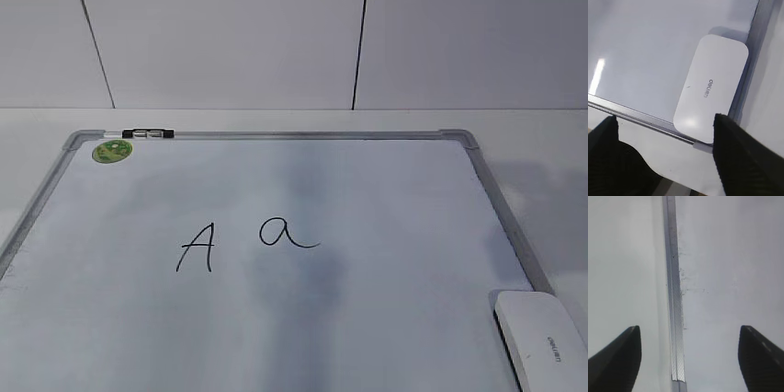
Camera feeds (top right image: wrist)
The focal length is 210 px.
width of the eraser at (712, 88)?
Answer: Approximately 59 mm
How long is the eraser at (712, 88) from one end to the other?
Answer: Approximately 127 mm
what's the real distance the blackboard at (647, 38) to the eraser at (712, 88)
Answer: Approximately 127 mm
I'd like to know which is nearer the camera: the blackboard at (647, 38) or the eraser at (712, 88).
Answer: The eraser
